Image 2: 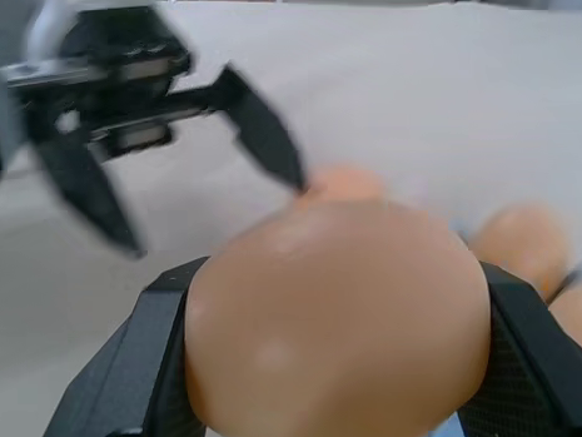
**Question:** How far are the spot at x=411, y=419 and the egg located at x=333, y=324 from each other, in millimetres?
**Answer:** 17 millimeters.

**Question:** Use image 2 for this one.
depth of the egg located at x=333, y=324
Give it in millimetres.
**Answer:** 65 millimeters.

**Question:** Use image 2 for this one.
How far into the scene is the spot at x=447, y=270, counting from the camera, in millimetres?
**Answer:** 72 millimeters.

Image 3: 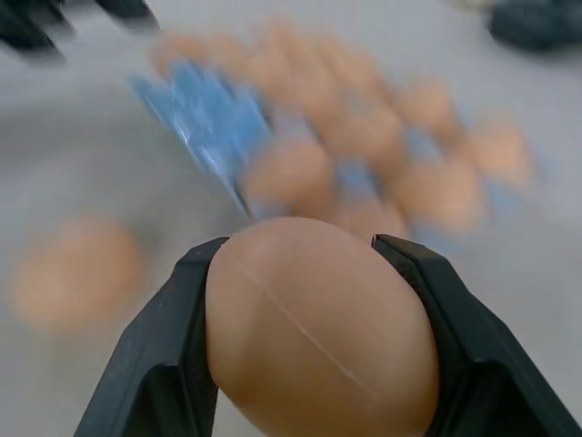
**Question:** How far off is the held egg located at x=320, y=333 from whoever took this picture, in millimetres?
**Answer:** 58 millimeters.

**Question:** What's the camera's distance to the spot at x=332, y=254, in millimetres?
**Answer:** 67 millimeters.

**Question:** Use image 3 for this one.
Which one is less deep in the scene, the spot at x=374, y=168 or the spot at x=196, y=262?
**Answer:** The spot at x=196, y=262.

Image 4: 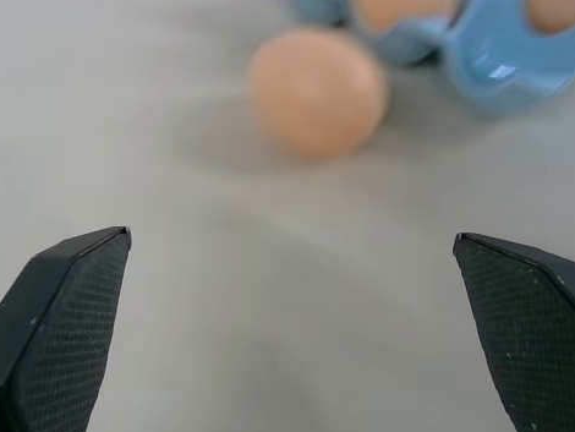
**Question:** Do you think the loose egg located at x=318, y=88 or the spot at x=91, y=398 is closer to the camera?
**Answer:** The spot at x=91, y=398.

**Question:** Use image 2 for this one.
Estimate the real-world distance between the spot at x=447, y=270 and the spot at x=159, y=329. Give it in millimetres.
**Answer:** 43 millimeters.

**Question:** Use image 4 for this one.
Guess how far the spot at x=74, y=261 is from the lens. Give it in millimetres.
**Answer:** 72 millimeters.

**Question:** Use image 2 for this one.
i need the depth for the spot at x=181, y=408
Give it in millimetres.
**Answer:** 69 millimeters.

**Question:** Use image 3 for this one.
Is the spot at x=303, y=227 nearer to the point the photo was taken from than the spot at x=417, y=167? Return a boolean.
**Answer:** True

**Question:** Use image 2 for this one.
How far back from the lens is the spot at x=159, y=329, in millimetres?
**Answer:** 71 millimeters.

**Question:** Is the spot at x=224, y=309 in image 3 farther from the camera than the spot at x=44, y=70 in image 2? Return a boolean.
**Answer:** False

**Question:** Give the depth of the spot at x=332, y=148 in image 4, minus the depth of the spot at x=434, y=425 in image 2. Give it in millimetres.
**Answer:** 87 millimeters.

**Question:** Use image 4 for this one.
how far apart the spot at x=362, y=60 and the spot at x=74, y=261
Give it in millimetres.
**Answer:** 111 millimeters.

